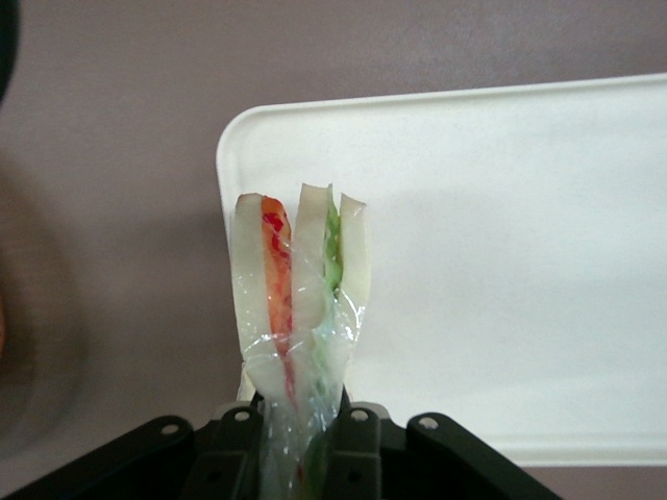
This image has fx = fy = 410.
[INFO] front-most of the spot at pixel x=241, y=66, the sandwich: The sandwich.
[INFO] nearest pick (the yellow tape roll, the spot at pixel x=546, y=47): Yellow tape roll not found.
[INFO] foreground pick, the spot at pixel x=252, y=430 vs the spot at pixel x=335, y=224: The spot at pixel x=252, y=430.
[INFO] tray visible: Yes.
